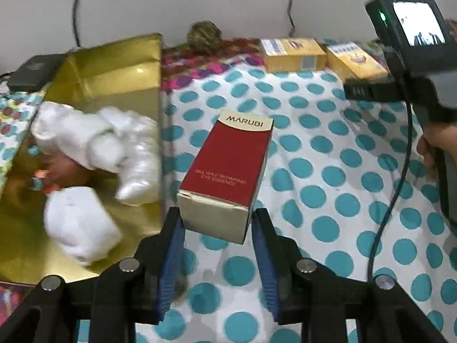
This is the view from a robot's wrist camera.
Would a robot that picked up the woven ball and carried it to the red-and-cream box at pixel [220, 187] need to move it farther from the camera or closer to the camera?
closer
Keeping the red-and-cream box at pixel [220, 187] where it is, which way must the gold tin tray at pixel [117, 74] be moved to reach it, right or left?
right
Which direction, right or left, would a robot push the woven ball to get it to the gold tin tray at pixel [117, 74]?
left
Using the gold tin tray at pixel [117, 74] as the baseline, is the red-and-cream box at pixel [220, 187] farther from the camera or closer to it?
closer
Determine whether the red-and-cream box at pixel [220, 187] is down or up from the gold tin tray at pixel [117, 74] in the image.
down
